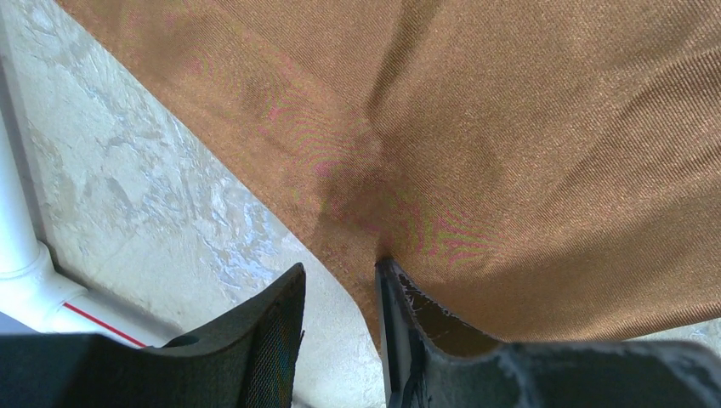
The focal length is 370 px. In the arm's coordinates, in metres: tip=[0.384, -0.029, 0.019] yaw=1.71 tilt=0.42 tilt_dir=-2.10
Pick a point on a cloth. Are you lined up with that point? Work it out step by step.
Cloth: pixel (476, 139)
Where the gripper would land: (352, 259)
Offset right in the image ≈ 0.041 m
Offset up in the image ≈ 0.059 m
Image right, in the arm's axes = (cos(yaw), sin(yaw)) = (cos(1.71), sin(1.71)) = (-0.139, 0.990)
Image up, in the arm's axes = (-sin(yaw), cos(yaw)) = (-0.990, -0.139)
Move = offset right × image right + offset up × image up = 0.041 × (-0.139, 0.990) + 0.059 × (-0.990, -0.139) = (-0.064, 0.032) m
New position = tip + move = (0.384, -0.029) + (-0.064, 0.032) = (0.320, 0.003) m
Distance to move = √((-0.064)² + 0.032²) = 0.072 m
Lined up (within 0.02 m)? 0.072 ≥ 0.02, so no
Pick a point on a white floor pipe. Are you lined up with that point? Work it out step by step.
White floor pipe: pixel (46, 301)
Where the gripper would land: (352, 259)
Offset right in the image ≈ -0.195 m
Offset up in the image ≈ -0.073 m
Image right, in the arm's axes = (cos(yaw), sin(yaw)) = (cos(1.71), sin(1.71)) = (-0.139, 0.990)
Image up, in the arm's axes = (-sin(yaw), cos(yaw)) = (-0.990, -0.139)
Move = offset right × image right + offset up × image up = -0.195 × (-0.139, 0.990) + (-0.073) × (-0.990, -0.139) = (0.099, -0.183) m
New position = tip + move = (0.384, -0.029) + (0.099, -0.183) = (0.483, -0.212) m
Distance to move = √(0.099² + (-0.183)²) = 0.208 m
Lined up (within 0.02 m)? 0.208 ≥ 0.02, so no
